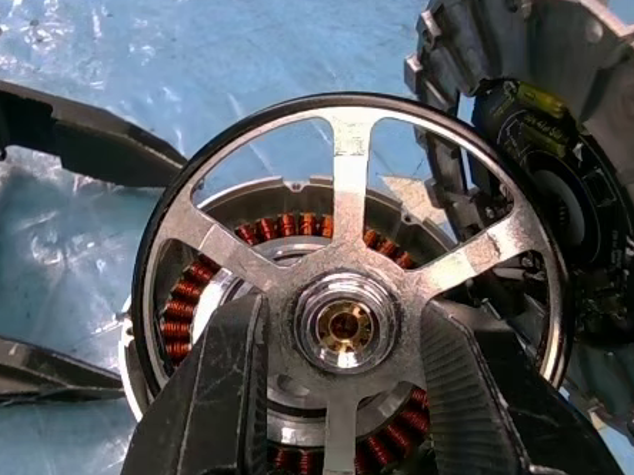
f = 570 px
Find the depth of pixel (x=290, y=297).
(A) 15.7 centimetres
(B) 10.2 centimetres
(B)
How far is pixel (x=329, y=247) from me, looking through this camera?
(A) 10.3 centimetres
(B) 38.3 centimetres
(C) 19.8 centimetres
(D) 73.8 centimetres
(A)
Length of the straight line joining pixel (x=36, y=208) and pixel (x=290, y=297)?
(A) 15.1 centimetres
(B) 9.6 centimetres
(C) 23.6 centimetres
(A)
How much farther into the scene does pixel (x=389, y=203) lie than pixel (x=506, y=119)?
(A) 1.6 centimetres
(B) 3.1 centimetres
(B)
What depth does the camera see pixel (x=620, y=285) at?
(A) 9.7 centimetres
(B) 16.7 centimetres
(A)
